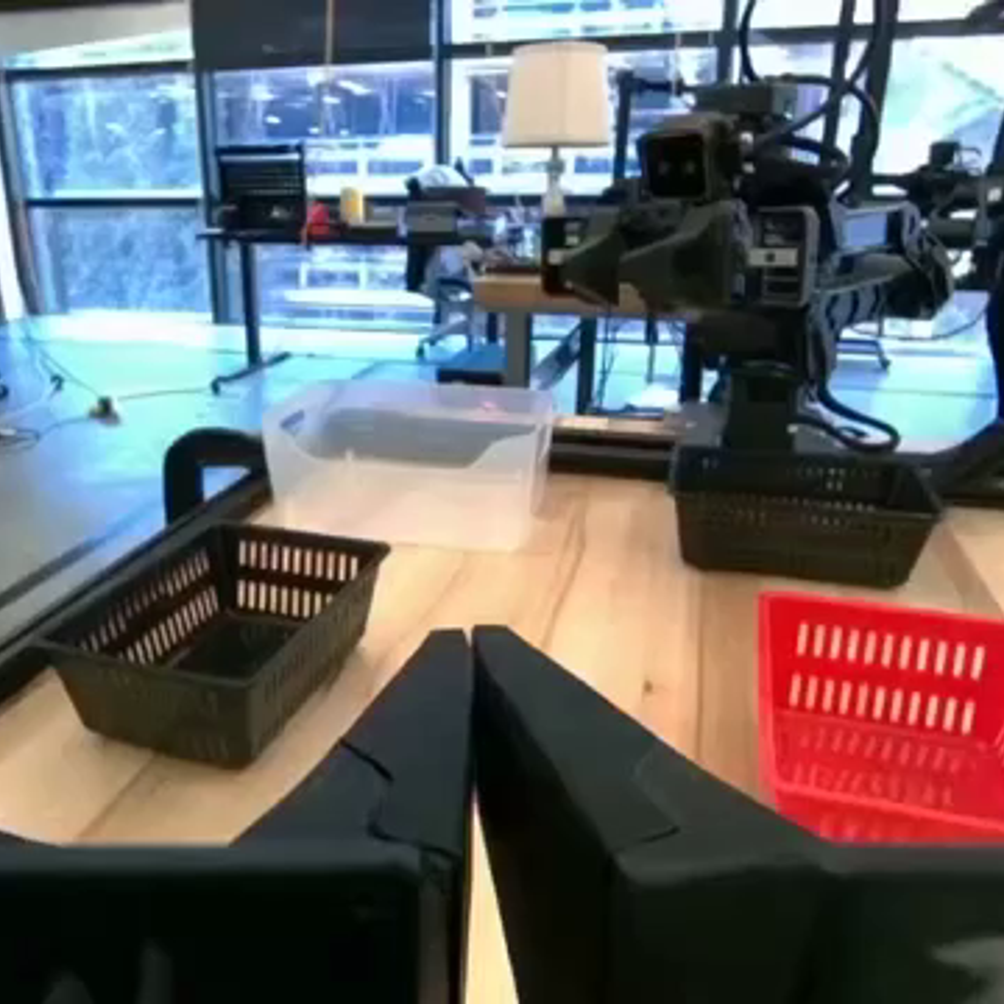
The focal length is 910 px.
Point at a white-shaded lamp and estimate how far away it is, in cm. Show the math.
Pixel: (556, 110)
Edge pixels: (506, 128), (609, 128)
Size in pixels = 609 − 506 = 103 px
Physical size ≈ 22.3 cm
Depth = focal length × physical size ÷ size in pixels = 910 × 22.3 ÷ 103 = 197.0 cm
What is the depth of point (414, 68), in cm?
410.5
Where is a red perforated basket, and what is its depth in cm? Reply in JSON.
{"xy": [935, 740], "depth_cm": 39.8}
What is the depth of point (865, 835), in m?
0.29
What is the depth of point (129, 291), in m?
5.24
